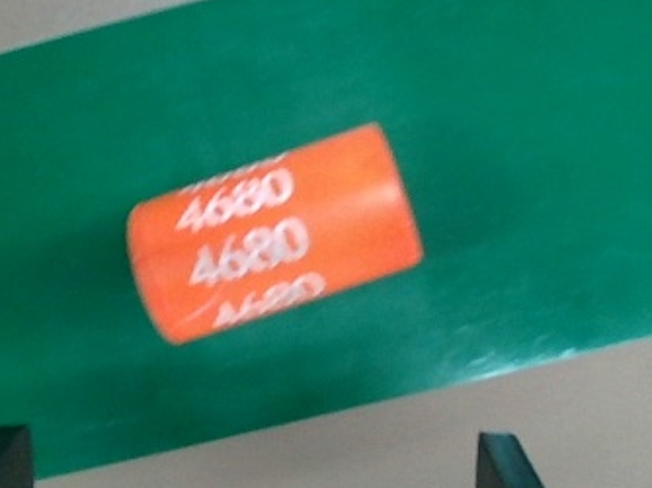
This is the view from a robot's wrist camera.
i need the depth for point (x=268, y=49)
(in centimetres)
24.0
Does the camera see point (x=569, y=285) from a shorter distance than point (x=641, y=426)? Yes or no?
yes
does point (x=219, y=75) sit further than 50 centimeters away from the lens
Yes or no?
no
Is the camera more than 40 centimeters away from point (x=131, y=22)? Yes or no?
no
